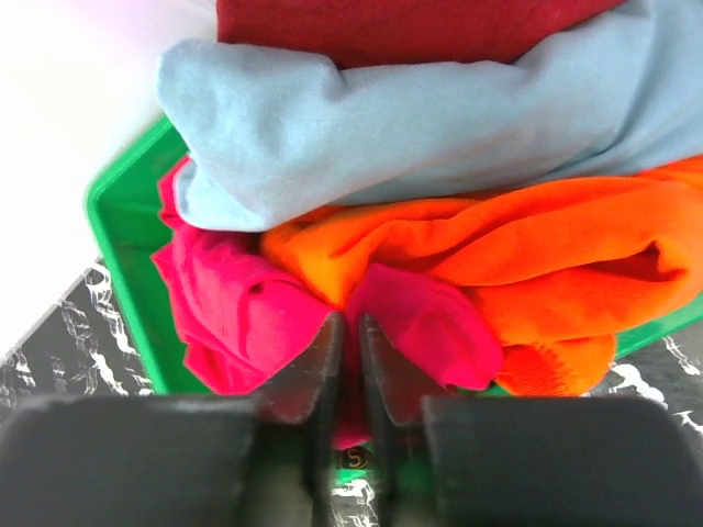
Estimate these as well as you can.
more distant: the point at column 79, row 358 or the point at column 653, row 382: the point at column 79, row 358
closer one (the point at column 167, row 164, the point at column 452, row 335): the point at column 452, row 335
the point at column 66, row 44 depth (from camera): 0.222 metres
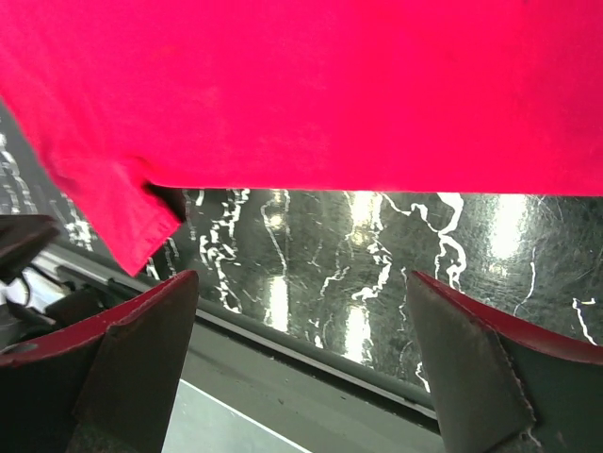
more distant: the point at column 284, row 362 or the point at column 131, row 57: the point at column 284, row 362
closer one (the point at column 375, row 432, the point at column 421, row 87): the point at column 421, row 87
the point at column 222, row 107 depth (from camera): 0.292 metres
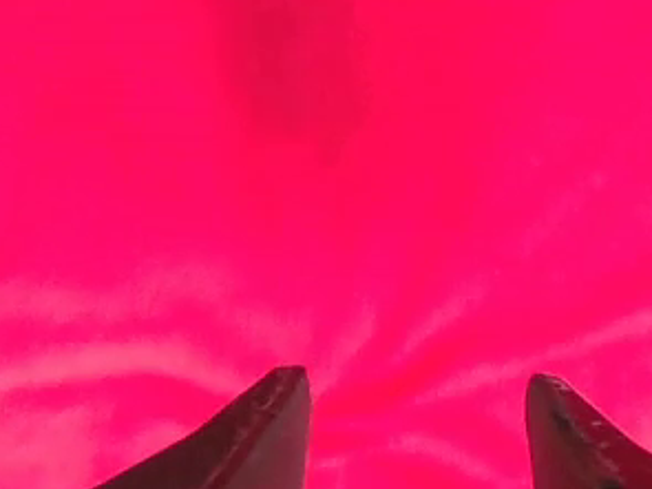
more distant: the point at column 195, row 302 or the point at column 467, row 456: the point at column 467, row 456
closer one (the point at column 639, row 38, the point at column 138, row 297): the point at column 639, row 38
the point at column 191, row 417 depth (from camera): 0.198 metres
